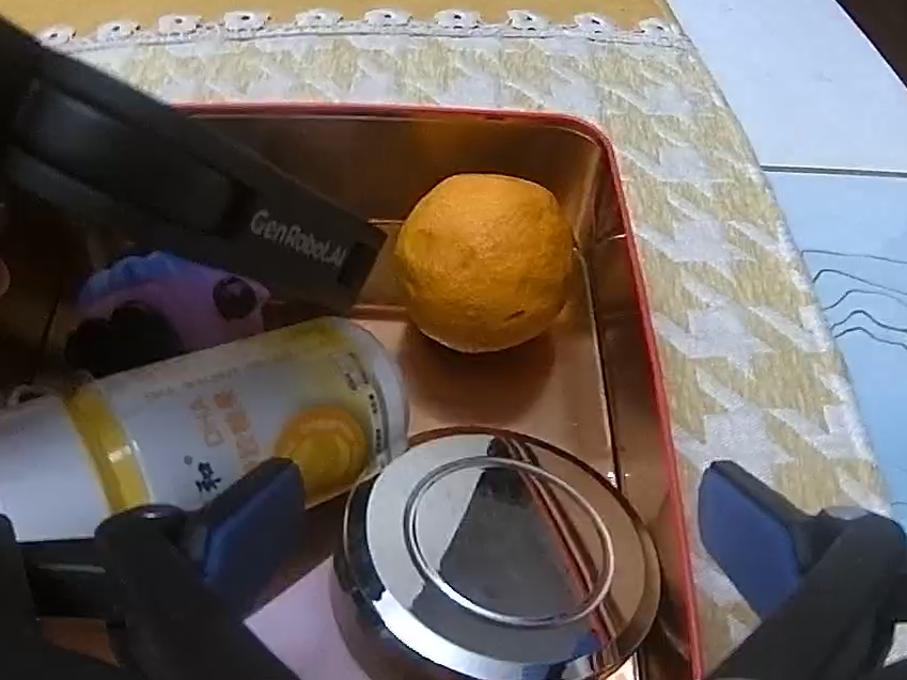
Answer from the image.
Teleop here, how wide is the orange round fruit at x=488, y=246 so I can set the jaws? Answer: 50 millimetres.
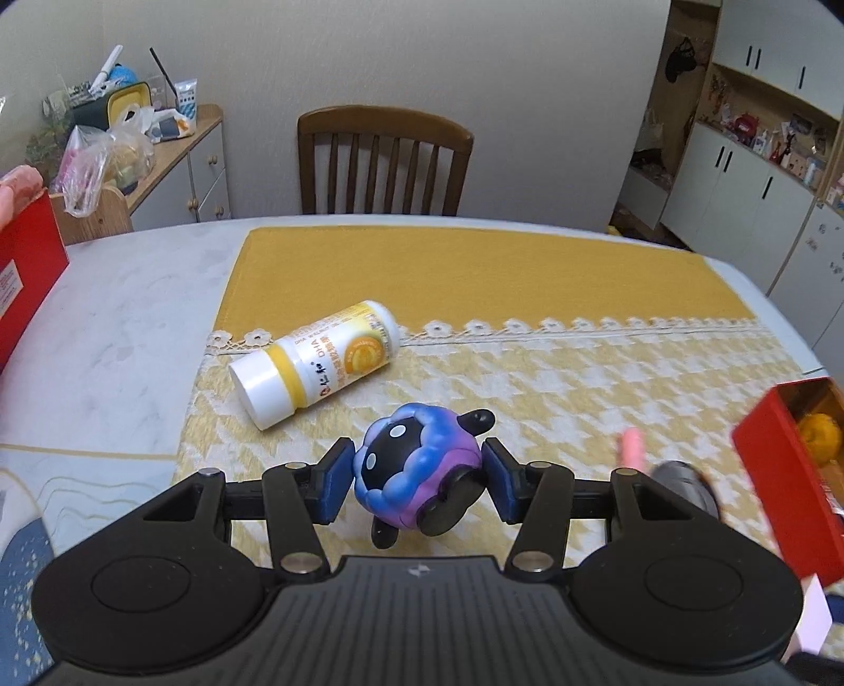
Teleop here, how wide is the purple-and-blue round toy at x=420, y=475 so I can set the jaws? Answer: 46 millimetres.
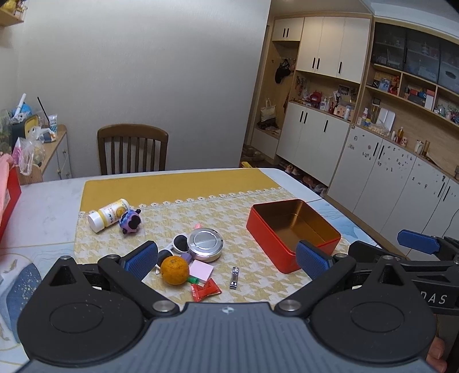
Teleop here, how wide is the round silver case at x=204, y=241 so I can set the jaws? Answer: 73 millimetres.
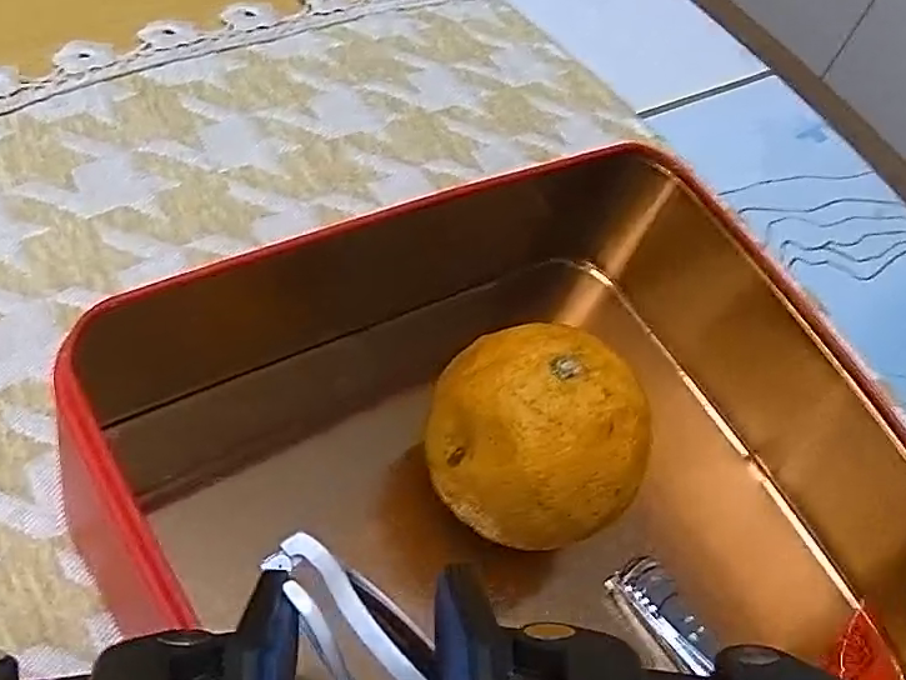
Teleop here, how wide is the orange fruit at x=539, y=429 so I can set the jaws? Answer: 52 millimetres.
